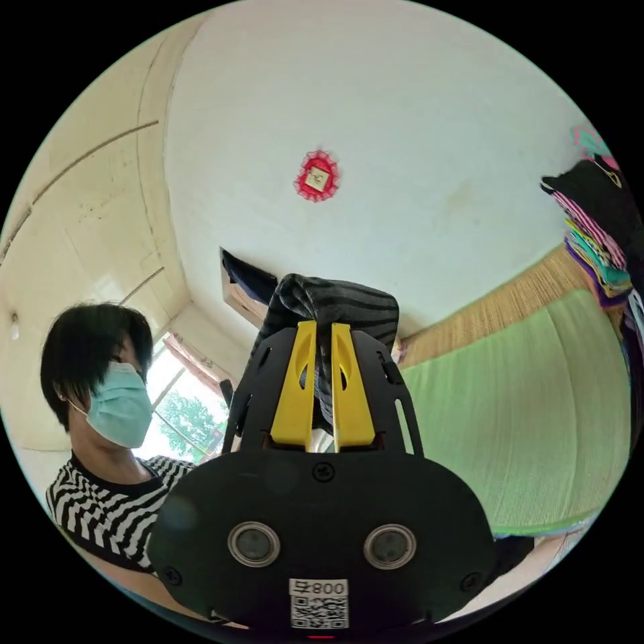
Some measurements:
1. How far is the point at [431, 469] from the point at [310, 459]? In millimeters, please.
38
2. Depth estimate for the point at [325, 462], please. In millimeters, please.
48
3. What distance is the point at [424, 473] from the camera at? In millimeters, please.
43
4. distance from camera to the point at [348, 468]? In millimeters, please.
46
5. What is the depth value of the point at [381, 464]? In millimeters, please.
46
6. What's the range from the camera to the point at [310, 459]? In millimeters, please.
48
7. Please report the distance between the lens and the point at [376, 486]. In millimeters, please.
41
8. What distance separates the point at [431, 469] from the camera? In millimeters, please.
43
